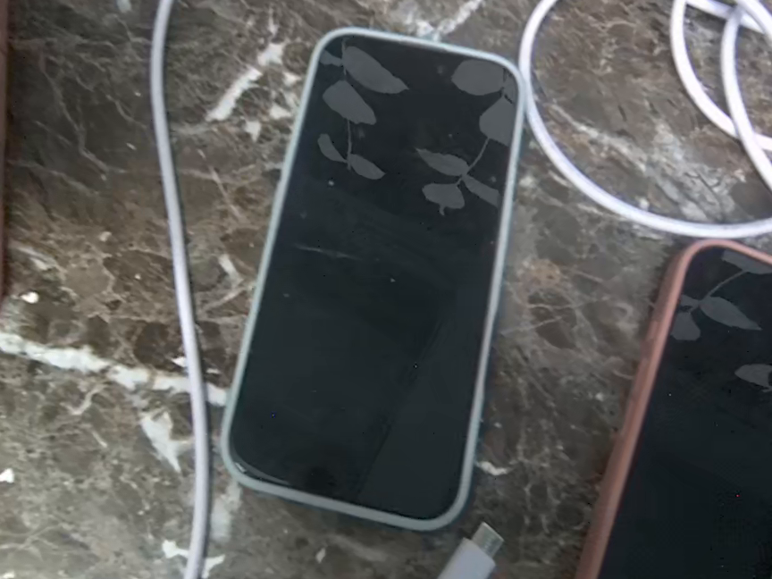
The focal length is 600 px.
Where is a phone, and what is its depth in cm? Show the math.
Location: (351, 413)
Opposite edges: (336, 510), (422, 41)
Size in pixels = sqrt((422 - 336)^2 + (510 - 41)^2) = 477 px
True size ≈ 14.6 cm
Depth = focal length * true size / size in pixels = 600 * 14.6 / 477 = 18.4 cm
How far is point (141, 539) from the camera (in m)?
0.18
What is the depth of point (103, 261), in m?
0.20
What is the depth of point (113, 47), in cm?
21.8
